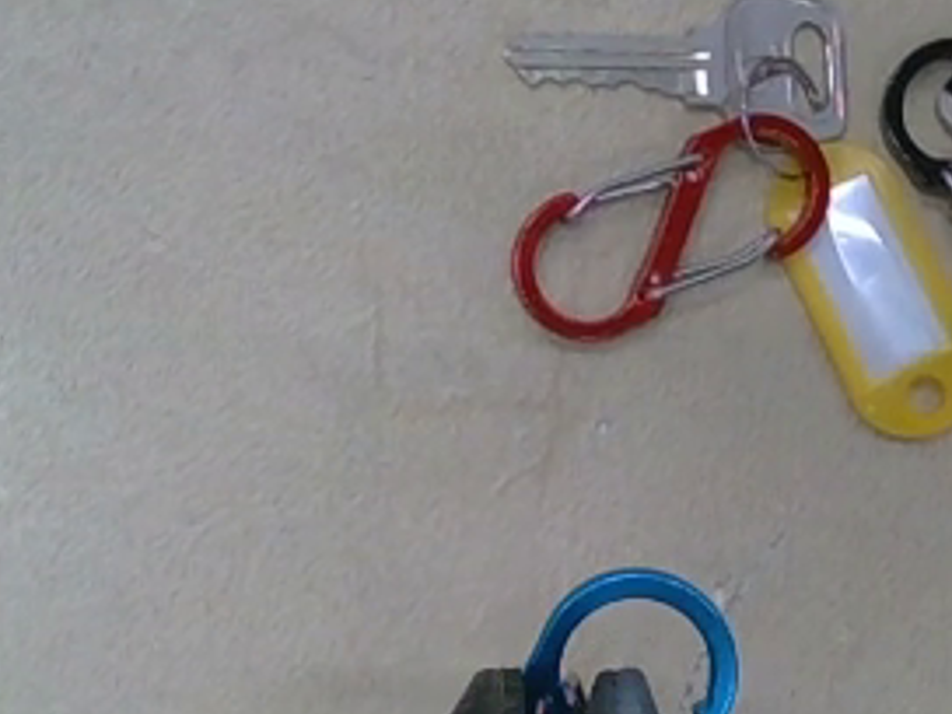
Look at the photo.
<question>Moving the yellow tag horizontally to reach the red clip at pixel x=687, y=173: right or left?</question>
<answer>left</answer>
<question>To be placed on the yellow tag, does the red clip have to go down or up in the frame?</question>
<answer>down</answer>
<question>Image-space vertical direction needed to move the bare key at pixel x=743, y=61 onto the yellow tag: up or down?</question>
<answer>down</answer>
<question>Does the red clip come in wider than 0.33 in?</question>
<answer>Yes</answer>
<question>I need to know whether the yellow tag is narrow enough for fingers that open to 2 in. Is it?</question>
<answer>Yes</answer>
